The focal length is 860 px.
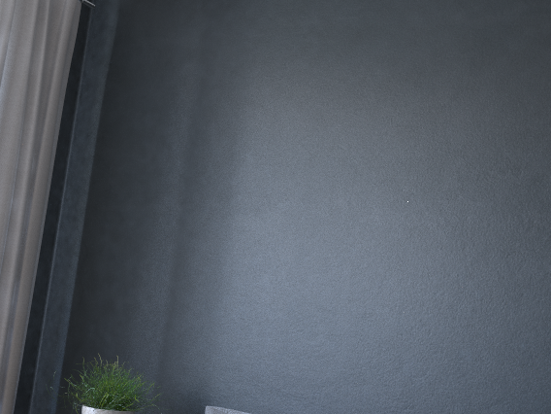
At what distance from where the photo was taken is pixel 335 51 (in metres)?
4.12

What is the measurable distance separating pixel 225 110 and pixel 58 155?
1.08 meters

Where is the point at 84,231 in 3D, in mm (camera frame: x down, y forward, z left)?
(139, 4774, 1035)

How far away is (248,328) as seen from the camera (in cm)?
407

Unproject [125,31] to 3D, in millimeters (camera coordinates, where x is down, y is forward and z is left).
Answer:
(-955, 4903, 818)

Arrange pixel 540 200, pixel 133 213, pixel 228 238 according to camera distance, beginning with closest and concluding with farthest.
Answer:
1. pixel 540 200
2. pixel 228 238
3. pixel 133 213

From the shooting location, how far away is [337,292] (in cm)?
385

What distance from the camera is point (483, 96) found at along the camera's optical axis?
3655 millimetres

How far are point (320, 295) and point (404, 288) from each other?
1.36 feet

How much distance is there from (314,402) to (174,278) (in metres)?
1.03

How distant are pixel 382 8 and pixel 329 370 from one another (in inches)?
65.8

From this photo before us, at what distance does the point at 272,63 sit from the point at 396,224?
3.59 ft

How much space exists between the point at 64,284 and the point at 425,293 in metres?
2.14

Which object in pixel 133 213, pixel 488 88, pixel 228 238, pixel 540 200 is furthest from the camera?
pixel 133 213

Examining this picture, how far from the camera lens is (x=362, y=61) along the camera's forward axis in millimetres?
4023

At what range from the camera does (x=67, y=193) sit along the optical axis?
4.90 metres

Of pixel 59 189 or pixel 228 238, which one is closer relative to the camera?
pixel 228 238

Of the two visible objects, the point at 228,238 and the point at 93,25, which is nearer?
the point at 228,238

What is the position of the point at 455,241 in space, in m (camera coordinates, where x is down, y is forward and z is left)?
(0.14, 3.59, -0.76)

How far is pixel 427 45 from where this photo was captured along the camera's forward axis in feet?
12.7

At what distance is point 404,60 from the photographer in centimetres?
390

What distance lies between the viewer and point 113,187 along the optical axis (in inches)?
186

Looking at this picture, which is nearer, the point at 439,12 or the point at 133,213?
the point at 439,12
